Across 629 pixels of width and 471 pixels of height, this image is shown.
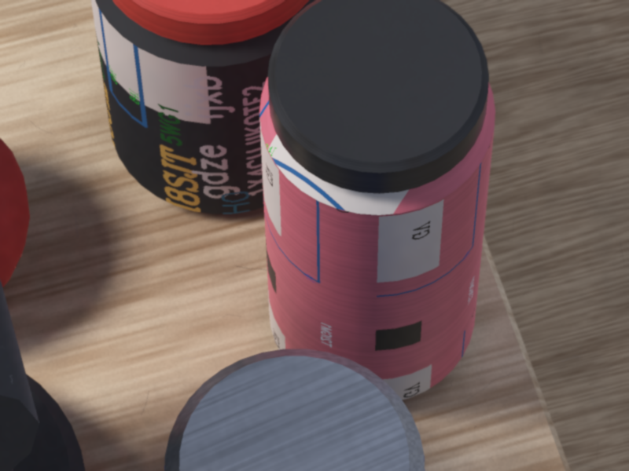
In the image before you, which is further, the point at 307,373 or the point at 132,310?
the point at 132,310

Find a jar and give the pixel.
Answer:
(377,184)

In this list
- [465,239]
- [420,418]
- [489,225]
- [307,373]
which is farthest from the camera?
[489,225]

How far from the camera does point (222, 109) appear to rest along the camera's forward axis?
31.43 inches

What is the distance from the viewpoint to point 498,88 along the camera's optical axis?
1.773 meters

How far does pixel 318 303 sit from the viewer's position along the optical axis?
774 millimetres

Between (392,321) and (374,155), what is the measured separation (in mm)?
84

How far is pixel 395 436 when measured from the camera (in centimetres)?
69.2

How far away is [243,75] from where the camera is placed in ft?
2.571

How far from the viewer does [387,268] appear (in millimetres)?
746

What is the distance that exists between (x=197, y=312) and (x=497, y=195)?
90.5 centimetres

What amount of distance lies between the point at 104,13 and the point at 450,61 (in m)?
0.119

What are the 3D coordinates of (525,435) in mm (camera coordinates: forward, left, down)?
(825, -64, 60)

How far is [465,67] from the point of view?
0.716 m

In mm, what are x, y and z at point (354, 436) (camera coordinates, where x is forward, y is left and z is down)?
(692, -10, 51)

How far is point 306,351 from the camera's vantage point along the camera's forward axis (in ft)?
2.317

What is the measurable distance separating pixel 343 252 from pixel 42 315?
14.1 cm

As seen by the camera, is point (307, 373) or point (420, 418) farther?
point (420, 418)
